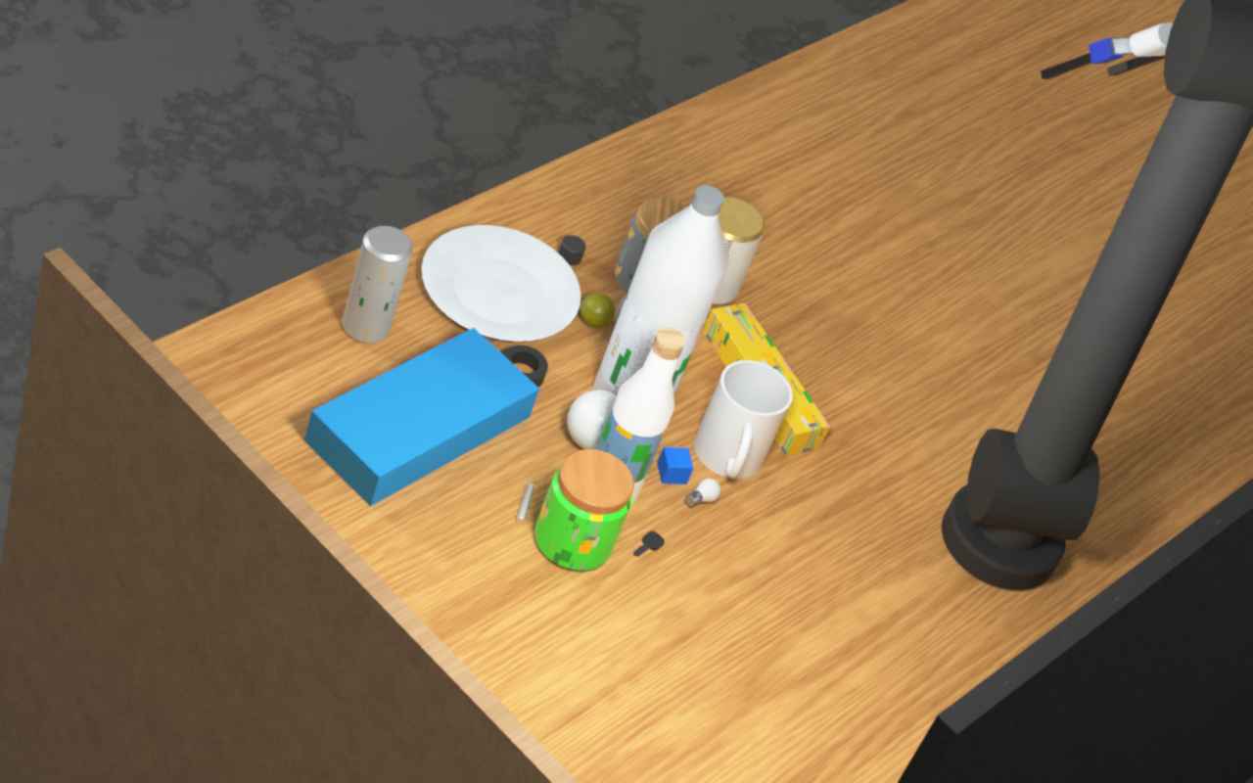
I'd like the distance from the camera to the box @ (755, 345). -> 2.81 m
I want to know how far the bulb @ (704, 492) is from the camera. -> 2.65 m
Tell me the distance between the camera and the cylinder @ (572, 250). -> 2.86 m
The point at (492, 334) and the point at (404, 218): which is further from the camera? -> The point at (404, 218)
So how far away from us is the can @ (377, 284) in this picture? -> 2.63 m
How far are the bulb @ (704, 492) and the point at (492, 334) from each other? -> 0.30 m
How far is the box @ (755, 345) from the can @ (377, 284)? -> 0.45 m
